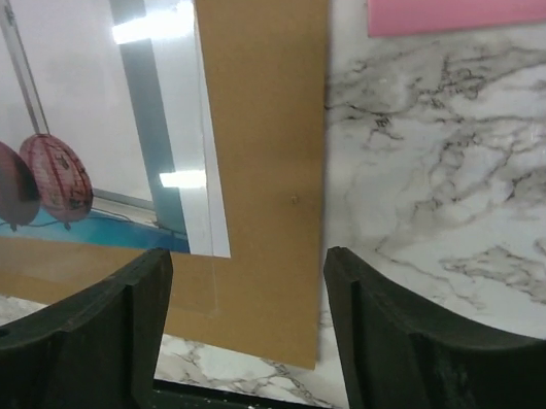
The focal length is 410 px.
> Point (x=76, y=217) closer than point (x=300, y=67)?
no
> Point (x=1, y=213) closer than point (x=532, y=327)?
no
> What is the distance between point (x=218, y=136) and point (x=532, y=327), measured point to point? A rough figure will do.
183 millimeters
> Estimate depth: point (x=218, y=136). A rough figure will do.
Depth: 206 millimeters.
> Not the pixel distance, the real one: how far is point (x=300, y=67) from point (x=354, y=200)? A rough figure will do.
~69 millimeters
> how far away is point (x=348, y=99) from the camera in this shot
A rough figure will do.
The depth is 183 millimeters.
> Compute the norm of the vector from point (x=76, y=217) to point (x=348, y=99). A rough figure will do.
About 189 millimeters.
